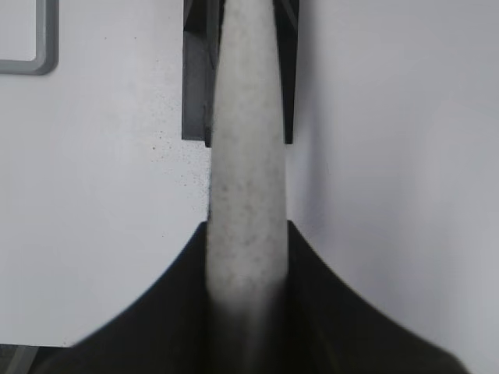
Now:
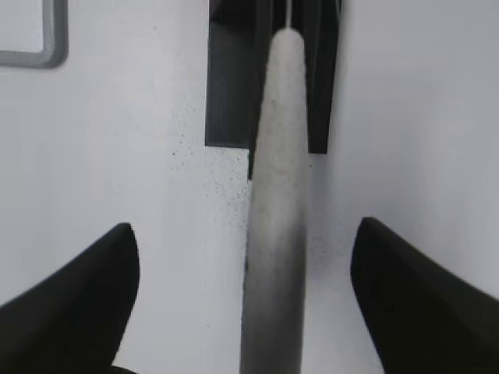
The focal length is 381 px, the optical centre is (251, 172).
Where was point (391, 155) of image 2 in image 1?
[348, 144]
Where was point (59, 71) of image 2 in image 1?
[50, 77]
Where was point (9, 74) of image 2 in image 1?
[6, 81]
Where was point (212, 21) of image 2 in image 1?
[186, 31]
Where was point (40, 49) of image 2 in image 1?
[33, 57]
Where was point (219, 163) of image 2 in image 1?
[195, 155]
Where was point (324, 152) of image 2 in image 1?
[290, 142]
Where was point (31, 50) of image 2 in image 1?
[25, 58]
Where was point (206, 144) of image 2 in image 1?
[183, 138]
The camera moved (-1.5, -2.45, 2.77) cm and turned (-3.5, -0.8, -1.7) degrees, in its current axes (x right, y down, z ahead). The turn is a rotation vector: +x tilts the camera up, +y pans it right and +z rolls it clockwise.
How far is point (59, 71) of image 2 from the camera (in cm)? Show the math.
In image 1: (50, 77)
Lens distortion: small
Corrected for the turn = (50, 77) rotated by (3.5, 0.8, 1.7) degrees = (57, 47)
Parallax in y = 47 - 71 = -24 px
Pixels from centre = 47 - 172 = -125 px
Depth = (focal length * move down - pixels from centre * move ahead) / parallax = (381 * (-2.45) - (-125) * 2.77) / (-24) = (-933.45 - (-346.25)) / (-24) = -587.2 / (-24) = 24.5 cm
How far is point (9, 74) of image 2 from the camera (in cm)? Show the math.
In image 1: (6, 81)
Lens distortion: small
Corrected for the turn = (6, 81) rotated by (3.5, 0.8, 1.7) degrees = (12, 50)
Parallax in y = 50 - 74 = -24 px
Pixels from centre = 50 - 172 = -122 px
Depth = (focal length * move down - pixels from centre * move ahead) / parallax = (381 * (-2.45) - (-122) * 2.77) / (-24) = (-933.45 - (-337.94)) / (-24) = -595.51 / (-24) = 24.8 cm
